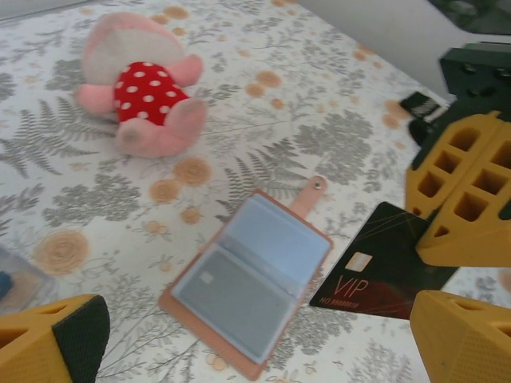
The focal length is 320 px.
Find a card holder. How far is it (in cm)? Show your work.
Position in the image: (251, 279)
Edge pixels: (222, 227), (303, 295)
Size in pixels = sqrt((303 - 222)^2 + (295 - 227)^2) = 106 px
True size: about 10.1 cm
Distance = focal length * true size / size in pixels = 320 * 10.1 / 106 = 30.5 cm
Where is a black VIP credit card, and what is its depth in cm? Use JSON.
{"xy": [383, 271], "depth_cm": 13.8}
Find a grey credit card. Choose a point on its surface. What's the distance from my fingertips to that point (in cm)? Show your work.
Where the fingertips would meet: pixel (258, 308), depth: about 9.3 cm
Grey credit card: pixel (231, 299), depth: about 27.5 cm
Ahead = object depth - fingertip depth = 27.5 - 9.3 = 18.2 cm
Right of the fingertips: about -2.0 cm
Down from the fingertips: about 6.0 cm
Distance = sqrt(ahead^2 + right^2 + down^2) = sqrt(18.2^2 + (-2.0)^2 + 6.0^2) = 19.3 cm
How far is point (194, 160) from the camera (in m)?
0.36
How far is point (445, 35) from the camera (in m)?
0.60
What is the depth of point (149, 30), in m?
0.34
